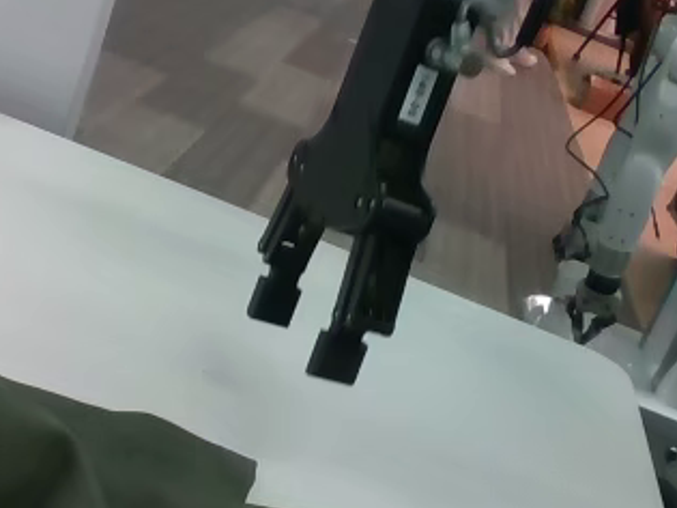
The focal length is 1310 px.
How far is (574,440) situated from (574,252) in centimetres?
160.9

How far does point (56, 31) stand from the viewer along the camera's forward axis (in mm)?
856

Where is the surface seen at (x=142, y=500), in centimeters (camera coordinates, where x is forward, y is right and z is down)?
(46.8, -7.0, 8.8)

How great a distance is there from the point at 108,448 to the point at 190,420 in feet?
0.219

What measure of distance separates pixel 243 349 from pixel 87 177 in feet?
0.670

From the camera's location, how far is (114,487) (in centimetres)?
46.7

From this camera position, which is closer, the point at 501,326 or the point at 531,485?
the point at 531,485

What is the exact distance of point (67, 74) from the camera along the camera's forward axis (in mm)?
866

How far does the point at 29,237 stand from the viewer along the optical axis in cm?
67.1

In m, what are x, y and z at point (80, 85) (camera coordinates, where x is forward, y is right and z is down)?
(0.873, -0.171, -0.112)

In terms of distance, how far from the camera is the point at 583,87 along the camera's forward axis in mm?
6383

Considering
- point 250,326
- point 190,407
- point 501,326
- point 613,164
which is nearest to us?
point 190,407

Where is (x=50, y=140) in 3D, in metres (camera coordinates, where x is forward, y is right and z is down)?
(0.825, -0.181, -0.071)

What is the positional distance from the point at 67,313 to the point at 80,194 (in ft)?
0.536

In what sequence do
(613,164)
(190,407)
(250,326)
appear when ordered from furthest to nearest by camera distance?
1. (613,164)
2. (250,326)
3. (190,407)

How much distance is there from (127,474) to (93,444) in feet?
0.064

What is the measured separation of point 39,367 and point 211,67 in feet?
11.886

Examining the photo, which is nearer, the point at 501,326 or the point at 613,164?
the point at 501,326

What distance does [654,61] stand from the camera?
1.965 m

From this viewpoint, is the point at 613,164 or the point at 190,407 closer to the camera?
the point at 190,407

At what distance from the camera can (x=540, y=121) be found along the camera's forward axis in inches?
208.75

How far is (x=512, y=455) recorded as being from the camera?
0.637 meters

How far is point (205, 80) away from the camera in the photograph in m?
3.936
